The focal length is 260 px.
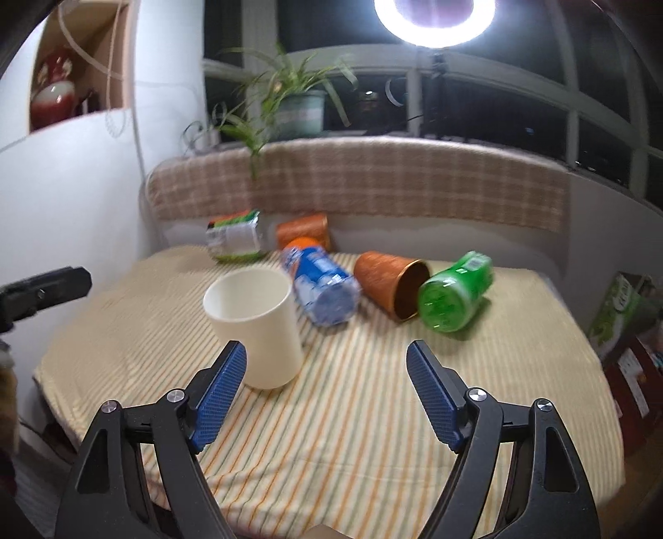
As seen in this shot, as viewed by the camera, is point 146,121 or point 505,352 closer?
point 505,352

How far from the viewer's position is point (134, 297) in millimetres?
357

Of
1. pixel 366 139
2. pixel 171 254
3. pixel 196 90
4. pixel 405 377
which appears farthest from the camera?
pixel 196 90

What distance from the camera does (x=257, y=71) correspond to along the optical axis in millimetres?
869

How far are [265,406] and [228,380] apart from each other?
13.5 cm

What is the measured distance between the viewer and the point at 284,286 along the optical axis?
21.0 centimetres

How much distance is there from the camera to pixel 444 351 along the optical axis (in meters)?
0.240

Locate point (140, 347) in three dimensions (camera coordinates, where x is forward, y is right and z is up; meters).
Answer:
(0.258, -0.243, -0.094)

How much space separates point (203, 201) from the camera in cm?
49.2

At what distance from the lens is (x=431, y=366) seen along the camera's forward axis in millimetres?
89

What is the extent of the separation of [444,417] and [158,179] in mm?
669

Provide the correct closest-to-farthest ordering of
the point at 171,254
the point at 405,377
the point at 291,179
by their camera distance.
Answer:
the point at 405,377, the point at 291,179, the point at 171,254

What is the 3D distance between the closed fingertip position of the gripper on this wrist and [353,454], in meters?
0.106

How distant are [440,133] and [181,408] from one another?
1.992 feet

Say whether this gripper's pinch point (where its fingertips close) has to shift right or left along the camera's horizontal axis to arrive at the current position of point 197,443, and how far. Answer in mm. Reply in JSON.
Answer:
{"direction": "left", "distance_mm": 41}

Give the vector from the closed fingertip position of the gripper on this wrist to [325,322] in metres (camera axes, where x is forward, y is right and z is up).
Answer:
(0.147, -0.003, -0.015)

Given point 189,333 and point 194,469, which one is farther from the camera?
point 189,333

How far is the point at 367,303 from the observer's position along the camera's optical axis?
0.320 metres

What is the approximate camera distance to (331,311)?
27.1 centimetres

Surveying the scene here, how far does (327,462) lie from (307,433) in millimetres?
32

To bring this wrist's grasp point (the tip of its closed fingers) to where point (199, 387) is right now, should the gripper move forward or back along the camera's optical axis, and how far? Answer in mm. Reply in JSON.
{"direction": "back", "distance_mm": 54}

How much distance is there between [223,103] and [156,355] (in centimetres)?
98.4

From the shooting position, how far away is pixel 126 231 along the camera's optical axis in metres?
0.471

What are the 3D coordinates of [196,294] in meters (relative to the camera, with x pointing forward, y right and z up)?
(0.360, -0.203, -0.028)

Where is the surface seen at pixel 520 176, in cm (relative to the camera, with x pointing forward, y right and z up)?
(31.6, 32.9, 16.8)

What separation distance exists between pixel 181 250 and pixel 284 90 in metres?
0.411

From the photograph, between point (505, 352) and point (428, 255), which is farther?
point (428, 255)
